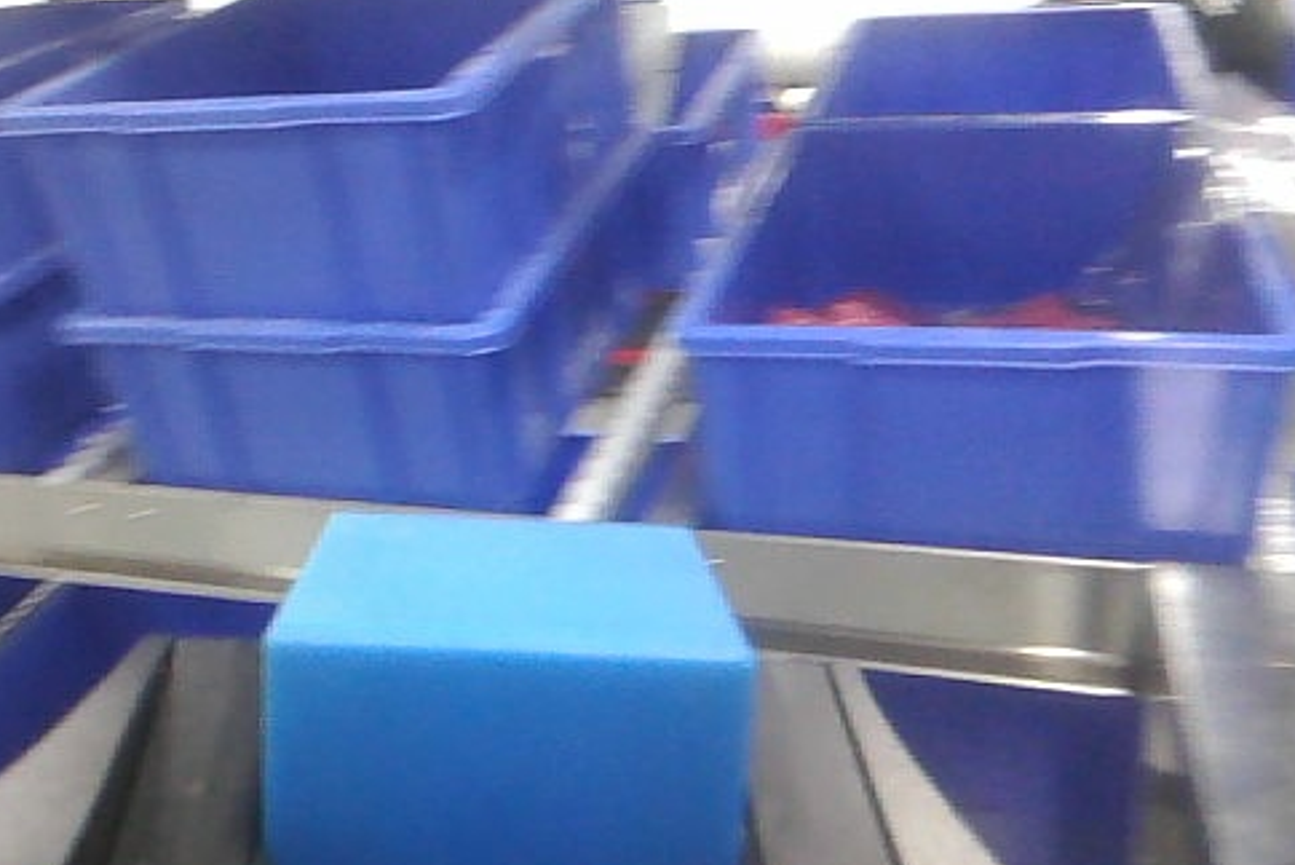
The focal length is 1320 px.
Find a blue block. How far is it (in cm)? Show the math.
Location: (512, 700)
Endpoints: (266, 792), (742, 808)
Apparent span = √((742 - 266)² + (808 - 792)²) = 476 px
Actual span ≈ 3.3 cm
Depth = focal length · actual span / apparent span = 1320 · 3.3 / 476 = 9.2 cm
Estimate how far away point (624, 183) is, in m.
1.197
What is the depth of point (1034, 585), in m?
0.825
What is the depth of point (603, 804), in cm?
9.3
